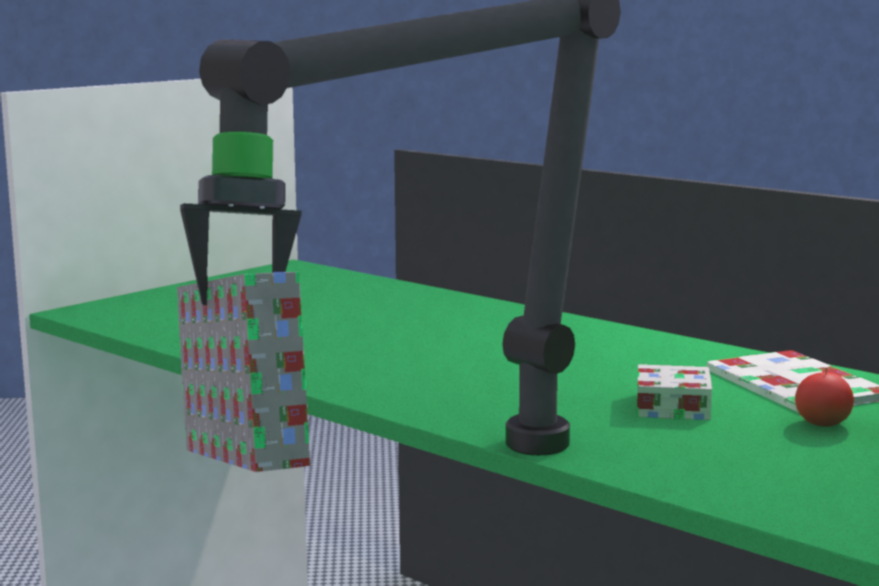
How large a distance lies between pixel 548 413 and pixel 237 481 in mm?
1407

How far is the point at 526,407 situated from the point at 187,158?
4.153ft

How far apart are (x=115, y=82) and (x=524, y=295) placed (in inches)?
94.57

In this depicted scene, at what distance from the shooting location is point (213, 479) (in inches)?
115.37

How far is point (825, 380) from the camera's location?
1.825 metres

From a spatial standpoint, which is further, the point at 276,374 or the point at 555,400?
the point at 555,400

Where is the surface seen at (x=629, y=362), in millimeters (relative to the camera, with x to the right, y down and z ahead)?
(317, 115, 2172)

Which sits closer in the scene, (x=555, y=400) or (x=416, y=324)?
(x=555, y=400)

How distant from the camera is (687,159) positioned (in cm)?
527.1

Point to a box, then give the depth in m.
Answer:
(245, 371), 1.246 m

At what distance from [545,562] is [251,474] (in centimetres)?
73.7

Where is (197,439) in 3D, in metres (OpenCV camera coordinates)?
(-0.268, 0.163, 1.443)

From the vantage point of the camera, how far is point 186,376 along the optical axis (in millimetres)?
1477

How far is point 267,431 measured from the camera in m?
1.236

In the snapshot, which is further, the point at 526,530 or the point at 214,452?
the point at 526,530

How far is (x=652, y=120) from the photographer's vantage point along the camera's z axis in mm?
5209

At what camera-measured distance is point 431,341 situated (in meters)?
2.308

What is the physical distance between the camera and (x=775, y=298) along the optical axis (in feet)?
8.517
